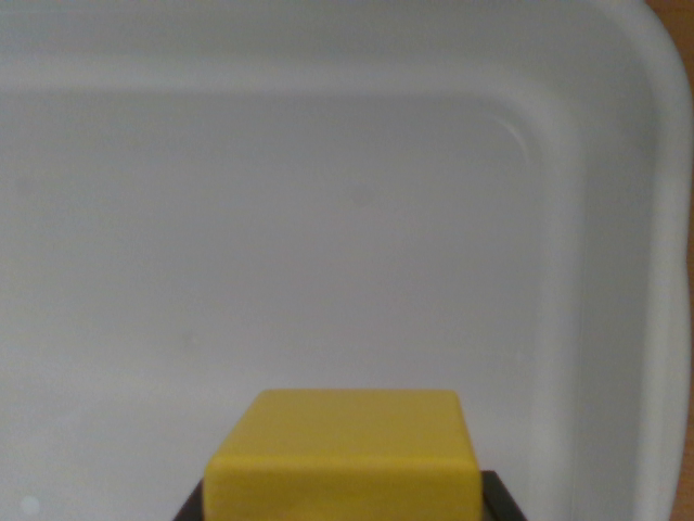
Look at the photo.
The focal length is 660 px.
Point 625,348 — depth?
0.427 m
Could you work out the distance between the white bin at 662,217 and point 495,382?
0.148 m
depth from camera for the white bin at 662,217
0.411 m
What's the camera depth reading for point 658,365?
0.419 m
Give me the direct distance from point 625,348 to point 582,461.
0.080 m
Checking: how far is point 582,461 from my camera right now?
0.440 m
